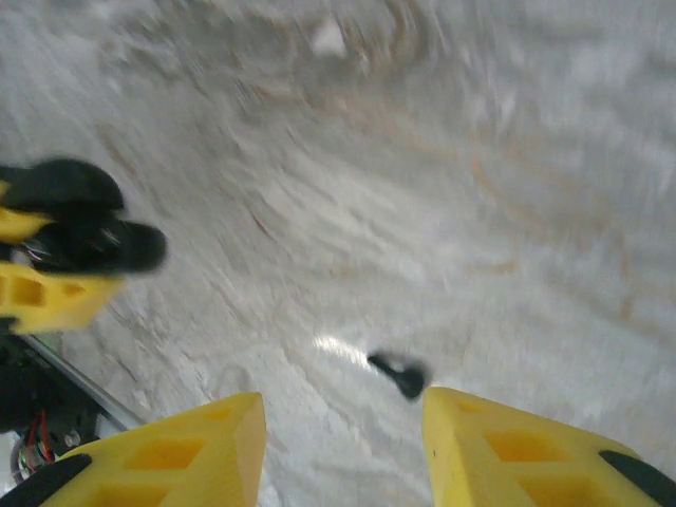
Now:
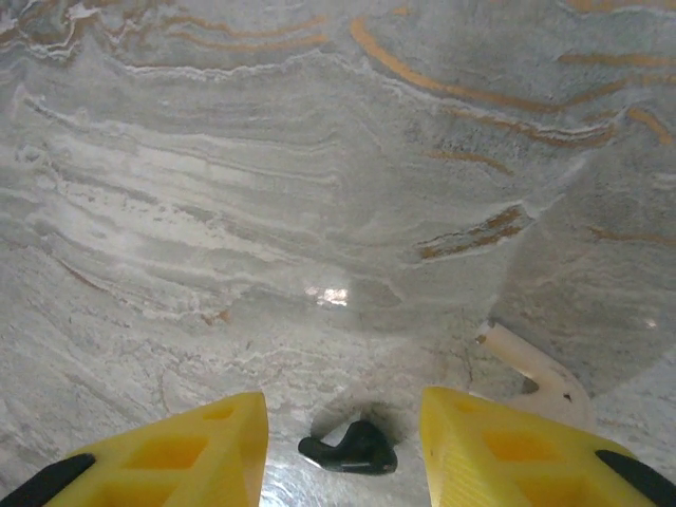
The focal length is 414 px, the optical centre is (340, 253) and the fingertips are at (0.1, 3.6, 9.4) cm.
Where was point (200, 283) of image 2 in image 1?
[338, 252]
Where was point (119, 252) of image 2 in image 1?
[295, 220]
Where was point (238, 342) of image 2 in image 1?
[344, 290]
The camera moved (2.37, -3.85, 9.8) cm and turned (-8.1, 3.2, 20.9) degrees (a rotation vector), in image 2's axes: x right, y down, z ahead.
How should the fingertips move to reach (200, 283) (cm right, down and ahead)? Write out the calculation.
In image 1: (338, 252)
Lens distortion: small
Corrected for the turn = (338, 252) rotated by (8.1, -3.2, -20.9) degrees = (304, 199)
Disparity in x = 304 - 200 = 104 px
Pixels from centre = 304 - 340 = -36 px
Depth = (focal length × move right - pixels from centre × move ahead) / disparity = (414 × 2.37 - (-36) × 9.8) / 104 = (981.18 - (-352.8)) / 104 = 1333.98 / 104 = 12.8 cm
Right of the camera = (x - centre x) × depth / focal length = (200 - 340) × 12.8 / 414 = -4.3 cm
Down from the camera = (y - centre y) × depth / focal length = (283 - 253) × 12.8 / 414 = 0.9 cm
Offset = (right, down, depth) - fingertips = (-4.3, 0.9, 12.8) - (0.1, 3.6, 9.4) = (-4.4, -2.7, 3.4) cm
If I closed now, would that point be between the fingertips? no
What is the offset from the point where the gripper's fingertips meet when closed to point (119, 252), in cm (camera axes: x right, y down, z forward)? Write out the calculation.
In image 1: (295, 220)
Lens distortion: small
Corrected for the turn = (295, 220) rotated by (8.1, -3.2, -20.9) degrees = (251, 184)
Disparity in x = 251 - 119 = 132 px
Pixels from centre = 251 - 340 = -89 px
Depth = (focal length × move right - pixels from centre × move ahead) / disparity = (414 × 2.37 - (-89) × 9.8) / 132 = (981.18 - (-872.2)) / 132 = 1853.38 / 132 = 14.0 cm
Right of the camera = (x - centre x) × depth / focal length = (119 - 340) × 14.0 / 414 = -7.5 cm
Down from the camera = (y - centre y) × depth / focal length = (252 - 253) × 14.0 / 414 = 0.0 cm
Offset = (right, down, depth) - fingertips = (-7.5, 0.0, 14.0) - (0.1, 3.6, 9.4) = (-7.6, -3.6, 4.6) cm
If I closed now, would that point be between the fingertips? no
